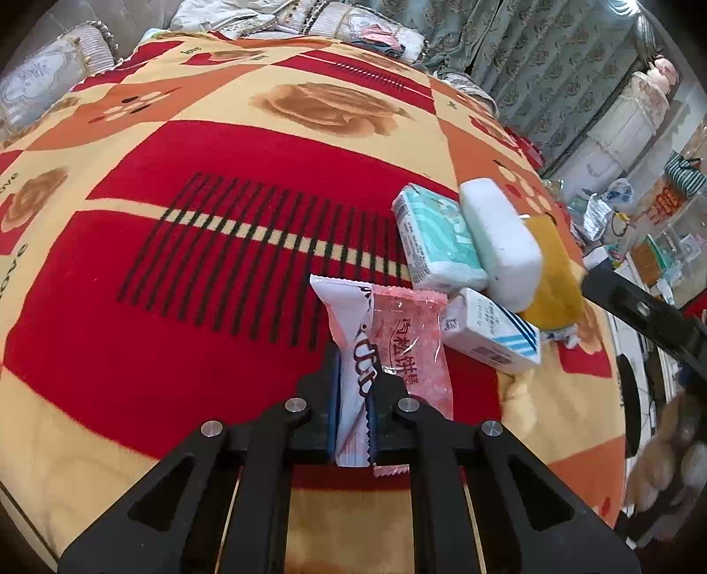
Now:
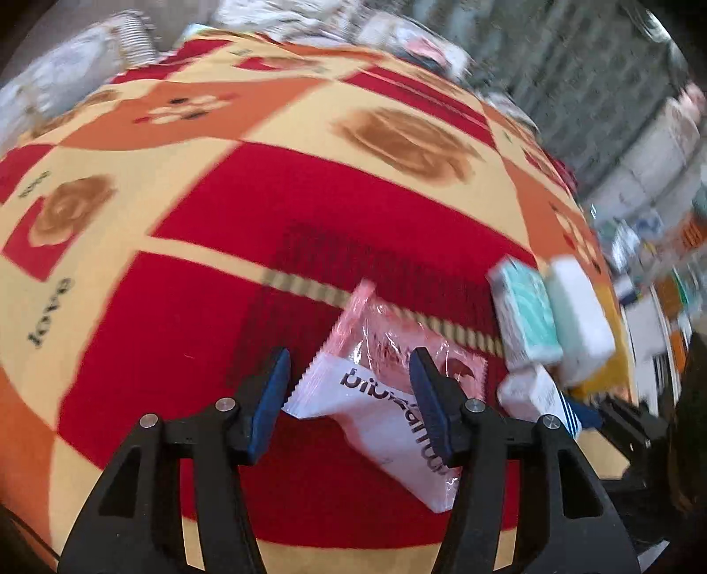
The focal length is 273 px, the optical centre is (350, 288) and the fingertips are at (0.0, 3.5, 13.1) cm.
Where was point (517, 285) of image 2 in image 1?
[417, 205]
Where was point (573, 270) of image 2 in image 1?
[486, 189]
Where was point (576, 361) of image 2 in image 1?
[496, 278]
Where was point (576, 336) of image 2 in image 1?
[491, 251]
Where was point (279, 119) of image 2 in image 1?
[205, 100]
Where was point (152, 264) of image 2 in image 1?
[83, 218]
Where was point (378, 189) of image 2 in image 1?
[277, 142]
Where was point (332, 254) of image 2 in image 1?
[225, 192]
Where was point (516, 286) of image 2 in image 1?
[416, 206]
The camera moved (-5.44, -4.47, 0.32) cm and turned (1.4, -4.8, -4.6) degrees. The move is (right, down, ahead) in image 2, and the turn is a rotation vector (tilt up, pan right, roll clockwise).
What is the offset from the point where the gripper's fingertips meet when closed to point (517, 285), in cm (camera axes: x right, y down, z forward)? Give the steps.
Match in image 1: (417, 205)
Lens distortion: too large to triangulate
Estimated depth ≈ 16.5 cm
Right of the camera ≈ 11.7 cm
Down from the camera ≈ -0.2 cm
Offset = (right, down, depth) − fingertips = (11.7, -0.2, 16.5) − (0.0, 3.5, 13.1) = (11.7, -3.7, 3.4) cm
Between the fingers? no
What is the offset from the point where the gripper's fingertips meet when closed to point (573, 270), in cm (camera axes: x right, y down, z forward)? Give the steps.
Match in image 1: (486, 189)
Lens distortion: too large to triangulate
Estimated depth ≈ 15.7 cm
Right of the camera ≈ 17.2 cm
Down from the camera ≈ -1.4 cm
Offset = (right, down, depth) − fingertips = (17.2, -1.4, 15.7) − (0.0, 3.5, 13.1) = (17.2, -4.9, 2.6) cm
Between the fingers? no
